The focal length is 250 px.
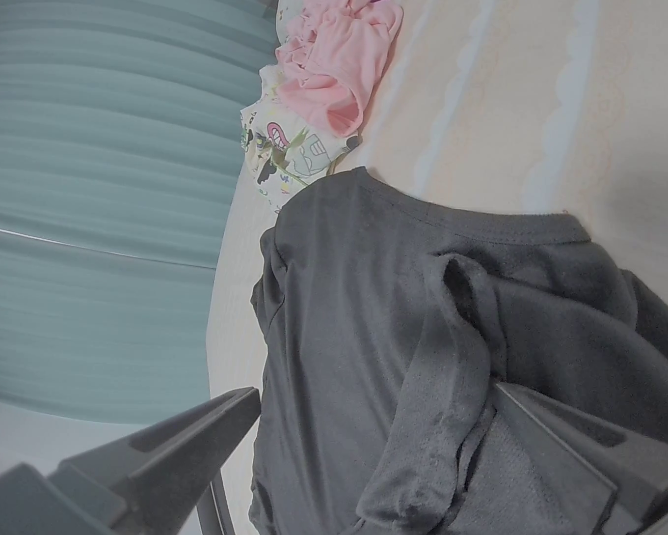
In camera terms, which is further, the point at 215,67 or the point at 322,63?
the point at 215,67

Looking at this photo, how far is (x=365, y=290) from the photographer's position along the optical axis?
0.174m

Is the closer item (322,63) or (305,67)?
(322,63)

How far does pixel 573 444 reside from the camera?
0.040 meters

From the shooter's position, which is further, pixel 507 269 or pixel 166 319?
pixel 166 319

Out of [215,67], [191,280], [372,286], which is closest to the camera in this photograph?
[372,286]

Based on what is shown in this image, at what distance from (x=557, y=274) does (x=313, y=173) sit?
0.772 feet

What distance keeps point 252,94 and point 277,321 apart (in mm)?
1493

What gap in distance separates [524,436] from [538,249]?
0.219ft

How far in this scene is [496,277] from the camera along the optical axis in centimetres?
9.3

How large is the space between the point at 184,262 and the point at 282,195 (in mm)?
1500

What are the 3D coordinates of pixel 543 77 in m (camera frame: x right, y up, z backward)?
(0.102, 0.097, -0.083)

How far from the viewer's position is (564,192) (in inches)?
3.03

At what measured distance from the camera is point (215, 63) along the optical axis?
111.7cm

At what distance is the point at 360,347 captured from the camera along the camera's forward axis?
0.169 meters

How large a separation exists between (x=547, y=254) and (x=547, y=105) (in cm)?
7.7

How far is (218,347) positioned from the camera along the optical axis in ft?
2.872

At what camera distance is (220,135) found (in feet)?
4.290

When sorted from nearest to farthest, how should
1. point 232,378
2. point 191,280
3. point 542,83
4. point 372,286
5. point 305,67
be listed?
point 542,83 < point 372,286 < point 305,67 < point 232,378 < point 191,280

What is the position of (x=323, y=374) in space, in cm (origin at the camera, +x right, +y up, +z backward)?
(-1.0, -9.0, -20.7)

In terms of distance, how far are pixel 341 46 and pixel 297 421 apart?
0.373 metres

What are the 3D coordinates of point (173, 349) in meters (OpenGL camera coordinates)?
(-1.228, -0.607, -1.740)

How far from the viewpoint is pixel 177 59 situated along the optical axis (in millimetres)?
1019
